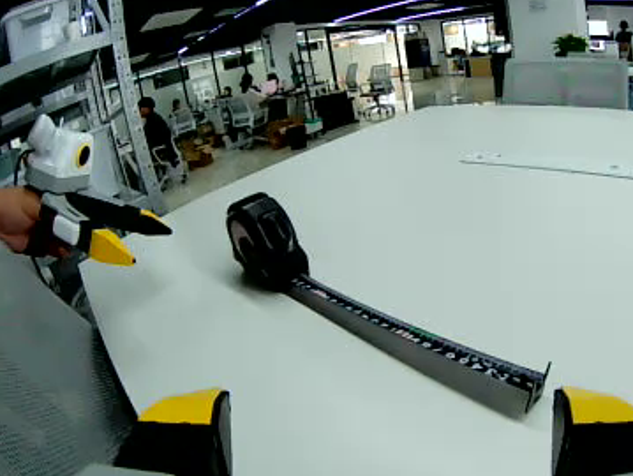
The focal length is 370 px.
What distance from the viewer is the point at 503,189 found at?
1.449ft

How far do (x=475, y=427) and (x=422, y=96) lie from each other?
514.5 centimetres

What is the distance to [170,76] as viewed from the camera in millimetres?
5488

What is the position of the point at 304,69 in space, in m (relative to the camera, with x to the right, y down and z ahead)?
(-0.277, -2.602, 5.419)

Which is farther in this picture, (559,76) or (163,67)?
(163,67)

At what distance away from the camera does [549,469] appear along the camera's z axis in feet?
0.43

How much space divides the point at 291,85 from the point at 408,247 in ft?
18.76

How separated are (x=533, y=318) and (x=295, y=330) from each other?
0.18 metres

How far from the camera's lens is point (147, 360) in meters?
0.30

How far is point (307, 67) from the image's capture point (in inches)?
213.83

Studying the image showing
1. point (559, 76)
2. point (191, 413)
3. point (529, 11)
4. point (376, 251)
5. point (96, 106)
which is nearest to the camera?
point (191, 413)

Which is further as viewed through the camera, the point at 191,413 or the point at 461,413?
the point at 461,413

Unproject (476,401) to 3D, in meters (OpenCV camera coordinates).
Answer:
(0.089, 0.097, 0.188)

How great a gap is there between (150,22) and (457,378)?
6056 millimetres

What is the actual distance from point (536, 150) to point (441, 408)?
54.0 centimetres

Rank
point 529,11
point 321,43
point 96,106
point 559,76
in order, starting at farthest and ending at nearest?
point 321,43
point 529,11
point 96,106
point 559,76

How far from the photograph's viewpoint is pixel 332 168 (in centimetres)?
71.6

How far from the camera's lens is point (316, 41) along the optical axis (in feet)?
17.25

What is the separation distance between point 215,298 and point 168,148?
4.38 meters

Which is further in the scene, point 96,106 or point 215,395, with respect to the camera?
point 96,106

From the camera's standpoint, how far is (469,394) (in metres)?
0.19

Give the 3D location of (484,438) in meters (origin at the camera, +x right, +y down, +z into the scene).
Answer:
(0.084, 0.110, 0.165)

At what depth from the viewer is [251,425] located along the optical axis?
21.7 centimetres
